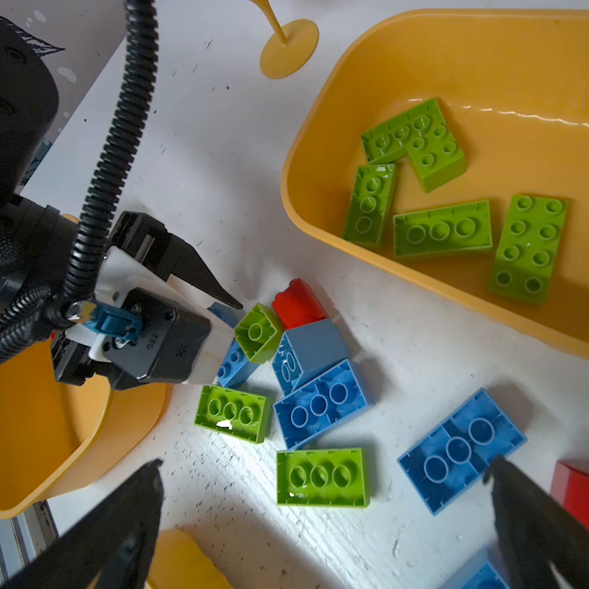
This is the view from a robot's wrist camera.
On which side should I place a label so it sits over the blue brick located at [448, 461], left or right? right
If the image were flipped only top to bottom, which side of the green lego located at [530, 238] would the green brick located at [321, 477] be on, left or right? left
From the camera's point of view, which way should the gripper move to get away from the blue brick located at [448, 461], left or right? left
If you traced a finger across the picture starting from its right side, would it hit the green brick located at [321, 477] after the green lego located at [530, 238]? yes
